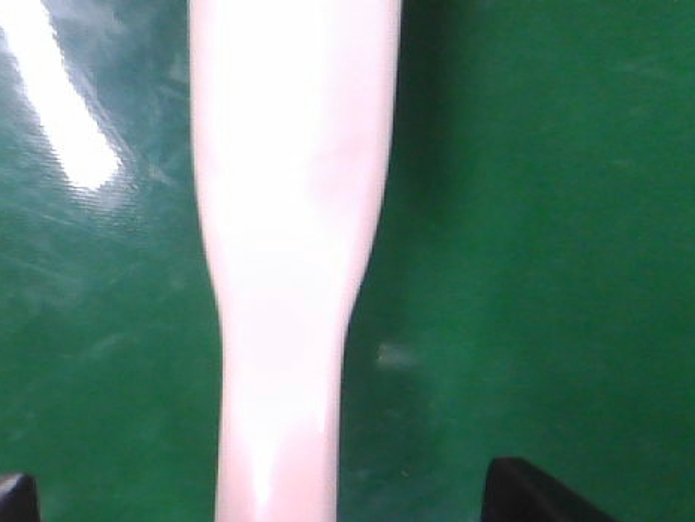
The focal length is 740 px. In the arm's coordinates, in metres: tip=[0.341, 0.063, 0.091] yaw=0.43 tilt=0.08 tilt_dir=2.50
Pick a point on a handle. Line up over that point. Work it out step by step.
Handle: pixel (277, 374)
Spot straight below the gripper: (261, 466)
Gap right in the image ≈ 0.003 m
Gap up in the image ≈ 0.016 m
Image right, in the arm's axes = (cos(yaw), sin(yaw)) = (cos(0.43), sin(0.43)) = (0.909, 0.417)
Image up, in the arm's axes = (-sin(yaw), cos(yaw)) = (-0.417, 0.909)
Move = gap right · image right + gap up · image up = 0.003 · (0.909, 0.417) + 0.016 · (-0.417, 0.909) = (-0.004, 0.016) m
Goal = tip + move = (0.341, 0.063) + (-0.004, 0.016) = (0.337, 0.079) m
Distance to move = √((-0.004)² + 0.016²) = 0.016 m
Lined up already (within 0.02 m)? 0.016 < 0.02, so yes
